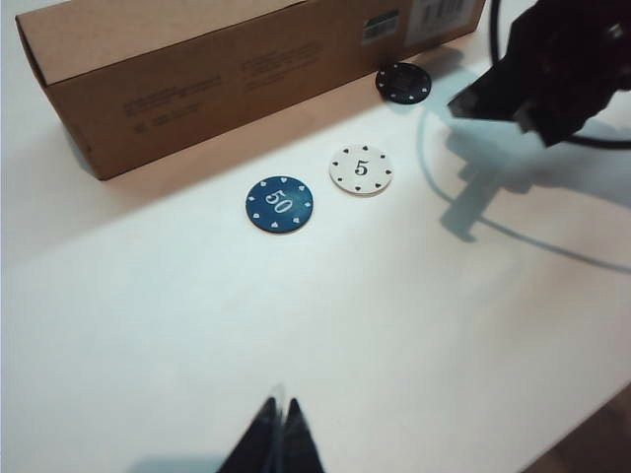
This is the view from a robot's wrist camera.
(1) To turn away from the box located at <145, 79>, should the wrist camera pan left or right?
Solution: right
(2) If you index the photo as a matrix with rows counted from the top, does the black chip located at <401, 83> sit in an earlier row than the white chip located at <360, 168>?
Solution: yes
